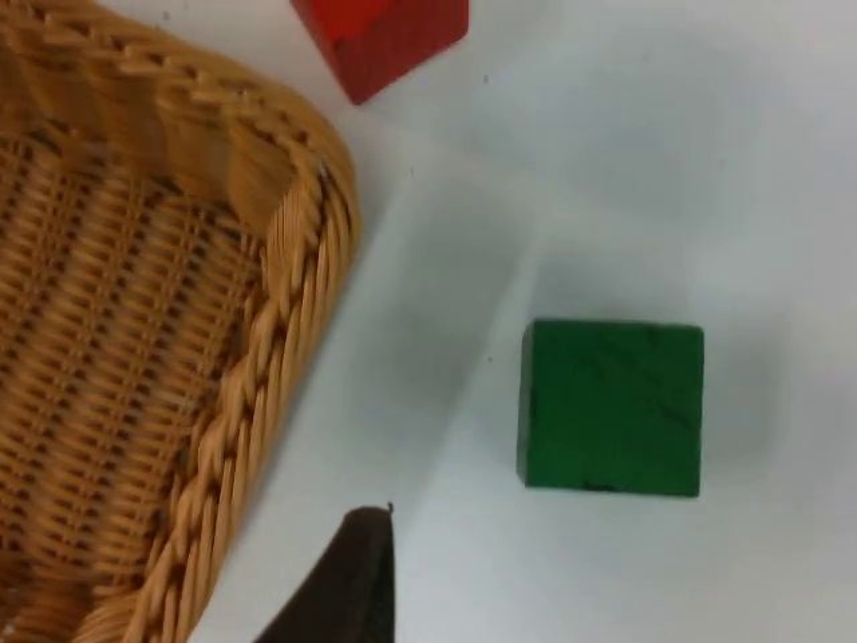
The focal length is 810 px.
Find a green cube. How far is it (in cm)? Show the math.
Position in the image: (609, 406)
Edge pixels: (606, 491), (616, 321)
Apparent size = √((616 − 606)² + (491 − 321)²) = 170 px
Actual size ≈ 4.9 cm
Distance from the camera = focal length × actual size / apparent size = 810 × 4.9 / 170 = 23.3 cm
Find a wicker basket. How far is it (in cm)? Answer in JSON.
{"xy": [289, 334], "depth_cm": 22.1}
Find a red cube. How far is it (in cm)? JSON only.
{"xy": [382, 34], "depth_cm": 25.5}
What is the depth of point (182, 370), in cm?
27.6
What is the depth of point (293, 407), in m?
0.285
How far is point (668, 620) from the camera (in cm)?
27.4
